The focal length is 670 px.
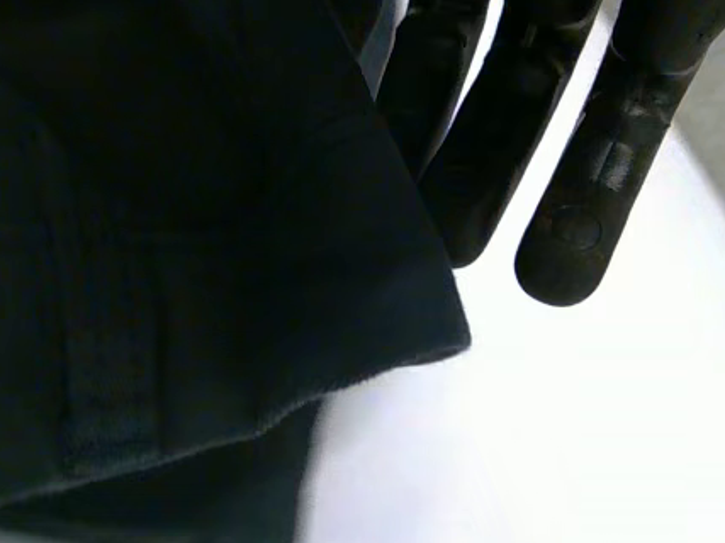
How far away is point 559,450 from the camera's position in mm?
296

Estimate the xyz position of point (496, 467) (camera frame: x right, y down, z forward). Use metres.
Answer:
(0.054, 0.079, 0.269)

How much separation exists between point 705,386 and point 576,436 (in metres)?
0.155

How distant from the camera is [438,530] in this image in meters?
0.240

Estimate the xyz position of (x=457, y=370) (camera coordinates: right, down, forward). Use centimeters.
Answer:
(4.0, 4.2, 28.1)

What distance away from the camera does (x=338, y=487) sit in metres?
0.223

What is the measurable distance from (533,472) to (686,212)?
0.338 metres

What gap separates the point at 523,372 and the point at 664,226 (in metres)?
0.249

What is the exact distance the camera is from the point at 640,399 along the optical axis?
0.356m

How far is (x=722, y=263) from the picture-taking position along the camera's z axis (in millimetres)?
528

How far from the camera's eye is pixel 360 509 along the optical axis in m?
0.224

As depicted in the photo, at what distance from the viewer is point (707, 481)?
36.2 centimetres

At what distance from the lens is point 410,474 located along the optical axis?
24.3cm

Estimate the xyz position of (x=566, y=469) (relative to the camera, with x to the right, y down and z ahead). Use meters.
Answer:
(0.090, 0.087, 0.293)

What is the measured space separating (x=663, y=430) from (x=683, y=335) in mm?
93

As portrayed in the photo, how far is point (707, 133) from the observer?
58.9 cm

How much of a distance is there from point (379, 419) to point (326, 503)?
40mm
